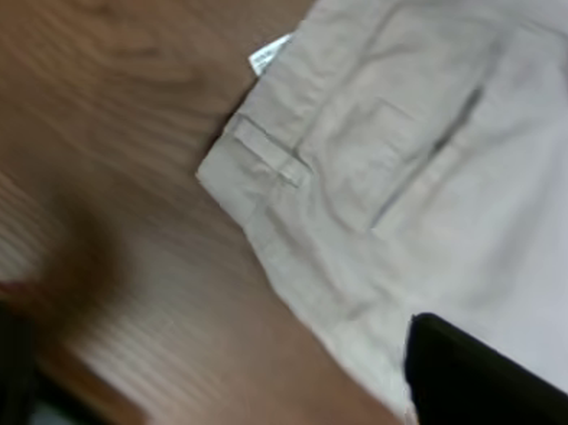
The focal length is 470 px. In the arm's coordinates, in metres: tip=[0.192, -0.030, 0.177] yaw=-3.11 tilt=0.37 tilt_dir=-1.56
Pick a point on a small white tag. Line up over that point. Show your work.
Small white tag: pixel (259, 58)
Where the gripper would land: (217, 195)
Error right in the image: about 0.024 m
Error up in the image: about 0.081 m
Image right, in the arm's axes = (cos(yaw), sin(yaw)) = (cos(-3.11), sin(-3.11)) = (-1.000, -0.032)
Image up, in the arm's axes = (-sin(yaw), cos(yaw)) = (0.032, -1.000)
Move = error right * image right + error up * image up = 0.024 * (-1.000, -0.032) + 0.081 * (0.032, -1.000) = (-0.021, -0.082) m
Target = tip + move = (0.192, -0.030) + (-0.021, -0.082) = (0.171, -0.112) m
Length of the move = sqrt((-0.021)^2 + (-0.082)^2) = 0.085 m
Already lined up (within 0.02 m)? 0.085 >= 0.02, so no
